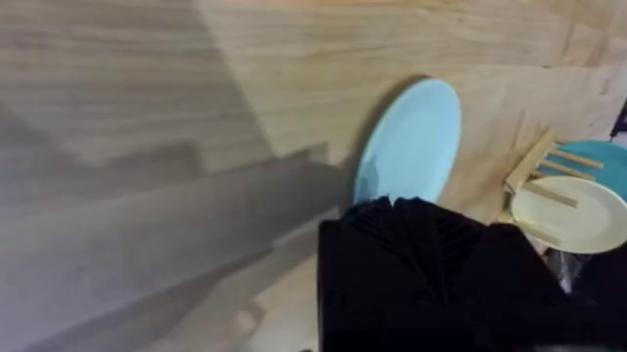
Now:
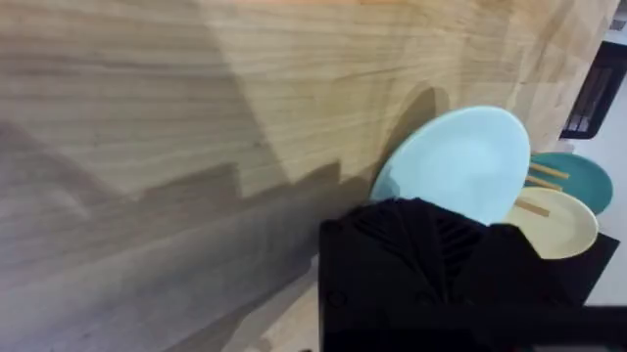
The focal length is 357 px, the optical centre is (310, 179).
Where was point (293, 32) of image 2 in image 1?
[250, 14]
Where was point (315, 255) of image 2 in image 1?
[301, 227]
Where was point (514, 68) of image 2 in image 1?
[531, 51]
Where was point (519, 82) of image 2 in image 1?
[541, 65]
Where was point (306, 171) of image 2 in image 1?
[280, 144]
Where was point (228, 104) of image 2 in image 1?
[191, 77]
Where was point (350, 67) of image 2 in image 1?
[318, 47]
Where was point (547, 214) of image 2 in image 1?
[575, 205]
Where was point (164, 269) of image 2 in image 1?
[143, 221]
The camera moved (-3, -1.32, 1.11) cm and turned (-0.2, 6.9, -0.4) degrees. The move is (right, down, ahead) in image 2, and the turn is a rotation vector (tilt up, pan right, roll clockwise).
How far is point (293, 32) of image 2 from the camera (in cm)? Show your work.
Same point in image 1: (250, 14)
Lens distortion: small
Without the rotation = (250, 14) rotated by (0.2, -6.9, 0.4) degrees = (206, 7)
Disparity in x = 206 − 293 = -87 px
Pixels from centre = 206 − 310 = -104 px
Depth = (focal length × move right − pixels from centre × move ahead) ÷ disparity = (357 × (-3) − (-104) × 1.11) ÷ (-87) = (-1071 − (-115.44)) ÷ (-87) = -955.56 ÷ (-87) = 11.0 cm
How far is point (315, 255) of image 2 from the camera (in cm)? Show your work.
Same point in image 1: (301, 227)
Lens distortion: small
Without the rotation = (301, 227) rotated by (0.2, -6.9, 0.4) degrees = (257, 226)
Disparity in x = 257 − 315 = -58 px
Pixels from centre = 257 − 310 = -53 px
Depth = (focal length × move right − pixels from centre × move ahead) ÷ disparity = (357 × (-3) − (-53) × 1.11) ÷ (-58) = (-1071 − (-58.83)) ÷ (-58) = -1012.17 ÷ (-58) = 17.5 cm
